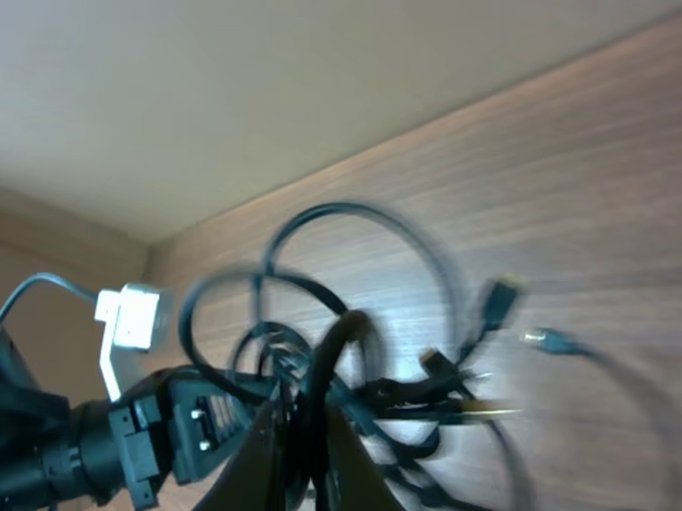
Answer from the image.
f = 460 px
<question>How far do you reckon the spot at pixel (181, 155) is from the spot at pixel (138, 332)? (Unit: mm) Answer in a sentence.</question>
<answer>The vector from the spot at pixel (181, 155) to the spot at pixel (138, 332) has a length of 486 millimetres.</answer>
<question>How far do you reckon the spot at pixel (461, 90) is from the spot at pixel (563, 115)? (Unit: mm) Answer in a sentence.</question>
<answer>The vector from the spot at pixel (461, 90) to the spot at pixel (563, 115) has a length of 116 millimetres.</answer>
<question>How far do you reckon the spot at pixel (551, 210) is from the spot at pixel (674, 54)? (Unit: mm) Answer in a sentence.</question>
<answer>The vector from the spot at pixel (551, 210) to the spot at pixel (674, 54) has a length of 152 millimetres.</answer>
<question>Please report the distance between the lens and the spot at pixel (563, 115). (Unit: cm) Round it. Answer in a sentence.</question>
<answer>Along the camera's viewing axis, the spot at pixel (563, 115) is 44 centimetres out.</answer>
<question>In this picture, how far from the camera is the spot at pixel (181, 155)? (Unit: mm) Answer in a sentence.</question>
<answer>The spot at pixel (181, 155) is at a depth of 700 millimetres.</answer>
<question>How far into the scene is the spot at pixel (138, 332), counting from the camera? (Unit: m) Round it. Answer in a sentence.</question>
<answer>From where the picture was taken, the spot at pixel (138, 332) is about 0.28 metres away.</answer>
